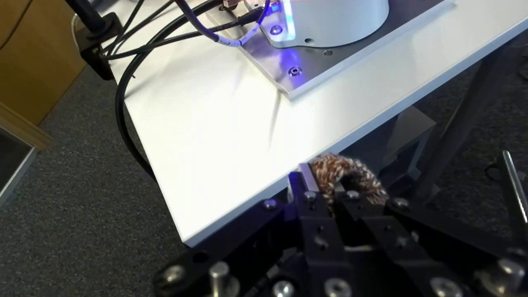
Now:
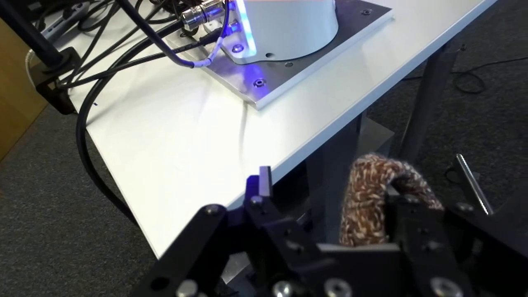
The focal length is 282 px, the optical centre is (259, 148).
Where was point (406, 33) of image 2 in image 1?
[466, 24]
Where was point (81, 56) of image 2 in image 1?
[123, 23]
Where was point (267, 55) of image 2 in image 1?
[306, 40]
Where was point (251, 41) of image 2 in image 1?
[291, 24]
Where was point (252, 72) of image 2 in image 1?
[289, 57]
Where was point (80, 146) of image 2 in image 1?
[119, 116]
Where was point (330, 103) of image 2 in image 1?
[367, 100]
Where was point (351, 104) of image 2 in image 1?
[390, 104]
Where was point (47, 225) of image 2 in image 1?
[90, 173]
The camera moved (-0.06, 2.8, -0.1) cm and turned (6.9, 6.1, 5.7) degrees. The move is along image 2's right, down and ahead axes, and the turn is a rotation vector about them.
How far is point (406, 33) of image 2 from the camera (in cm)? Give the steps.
In image 1: (466, 24)
Lens distortion: small
Corrected for the turn = (466, 24) rotated by (-6.9, -6.1, -5.7) degrees = (405, 53)
Parallax in y = 53 - 33 = 20 px
Pixels from centre = 53 - 148 = -95 px
Depth = (focal length * move down - pixels from centre * move ahead) / parallax = (282 * 2.8 - (-95) * (-0.1)) / 20 = (789.6 - 9.5) / 20 = 780.1 / 20 = 39.0 cm
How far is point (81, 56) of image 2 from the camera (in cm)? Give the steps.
In image 1: (123, 23)
Lens distortion: small
Corrected for the turn = (123, 23) rotated by (-6.9, -6.1, -5.7) degrees = (80, 71)
Parallax in y = 71 - 56 = 15 px
Pixels from centre = 71 - 148 = -77 px
Depth = (focal length * move down - pixels from centre * move ahead) / parallax = (282 * 2.8 - (-77) * (-0.1)) / 15 = (789.6 - 7.7) / 15 = 781.9 / 15 = 52.1 cm
